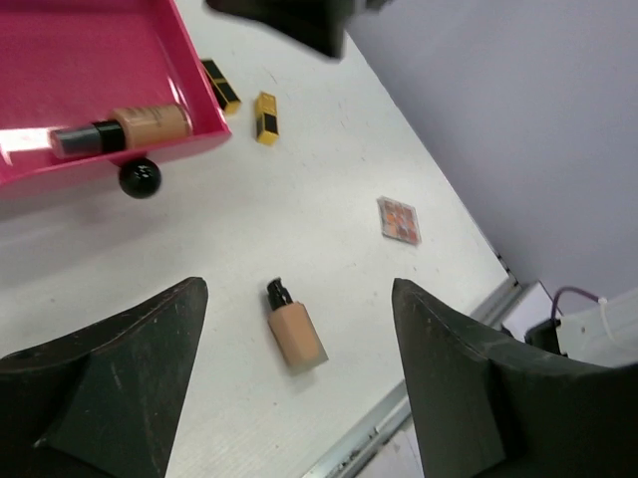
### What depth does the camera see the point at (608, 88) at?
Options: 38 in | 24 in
24 in

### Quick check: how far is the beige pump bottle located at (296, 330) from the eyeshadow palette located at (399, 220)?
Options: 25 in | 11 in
11 in

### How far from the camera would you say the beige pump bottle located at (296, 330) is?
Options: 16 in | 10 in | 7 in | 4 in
16 in

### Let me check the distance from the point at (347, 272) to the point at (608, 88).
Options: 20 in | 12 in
20 in

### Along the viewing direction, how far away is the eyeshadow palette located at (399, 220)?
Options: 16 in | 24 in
24 in

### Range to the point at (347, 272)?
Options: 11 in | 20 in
20 in

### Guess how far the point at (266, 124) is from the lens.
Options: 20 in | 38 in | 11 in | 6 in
20 in

